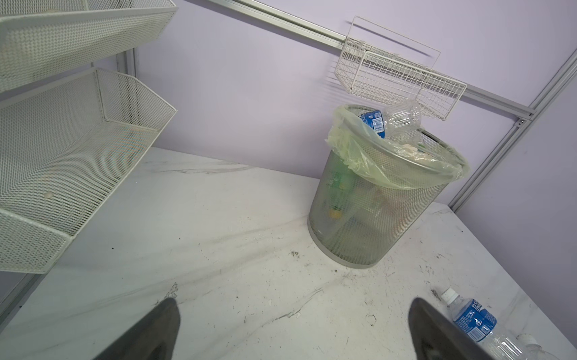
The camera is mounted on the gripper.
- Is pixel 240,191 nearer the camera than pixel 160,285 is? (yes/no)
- no
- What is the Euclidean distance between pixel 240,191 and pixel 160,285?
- ~289 mm
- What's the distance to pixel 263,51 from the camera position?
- ~587 mm
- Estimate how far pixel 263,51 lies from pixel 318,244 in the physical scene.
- ~475 mm
